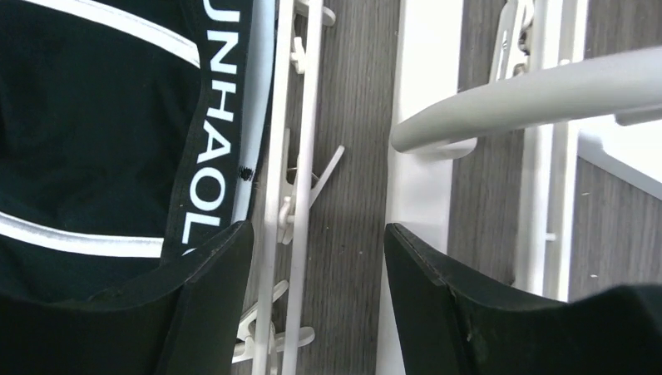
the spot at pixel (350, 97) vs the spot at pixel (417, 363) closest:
the spot at pixel (417, 363)
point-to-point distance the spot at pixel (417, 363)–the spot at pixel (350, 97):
12.4 cm
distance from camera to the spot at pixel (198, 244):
16.8 cm
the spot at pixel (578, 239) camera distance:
18.7 cm
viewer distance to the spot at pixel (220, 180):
16.6 cm
